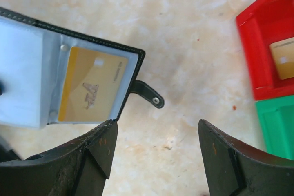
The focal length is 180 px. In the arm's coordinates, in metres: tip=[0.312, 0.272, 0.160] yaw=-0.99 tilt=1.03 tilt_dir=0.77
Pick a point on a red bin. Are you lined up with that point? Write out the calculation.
Red bin: at (257, 61)
Where the gripper would land if lowered straight down: (184, 123)
Error right in the picture ≈ 0.101 m
Error up in the picture ≈ 0.077 m
Picture right, in the arm's axes = (cos(yaw), sin(yaw)) = (cos(-0.99), sin(-0.99)) = (0.549, -0.836)
Picture up, in the arm's axes = (-sin(yaw), cos(yaw)) = (0.836, 0.549)
Move = error right * picture right + error up * picture up = 0.101 * (0.549, -0.836) + 0.077 * (0.836, 0.549) = (0.120, -0.042) m
Goal = tip + move = (0.312, 0.272) + (0.120, -0.042) = (0.432, 0.230) m
Distance to move = sqrt(0.120^2 + (-0.042)^2) = 0.127 m
Lined up (within 0.02 m)? 0.127 >= 0.02, so no
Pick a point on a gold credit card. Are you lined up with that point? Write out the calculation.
Gold credit card: at (92, 85)
Where the gripper would land if lowered straight down: (184, 123)
Error right in the picture ≈ -0.069 m
Error up in the picture ≈ 0.037 m
Picture right, in the arm's axes = (cos(yaw), sin(yaw)) = (cos(-0.99), sin(-0.99)) = (0.549, -0.836)
Picture up, in the arm's axes = (-sin(yaw), cos(yaw)) = (0.836, 0.549)
Move = error right * picture right + error up * picture up = -0.069 * (0.549, -0.836) + 0.037 * (0.836, 0.549) = (-0.007, 0.078) m
Goal = tip + move = (0.312, 0.272) + (-0.007, 0.078) = (0.305, 0.350) m
Distance to move = sqrt((-0.007)^2 + 0.078^2) = 0.078 m
Lined up (within 0.02 m)? 0.078 >= 0.02, so no
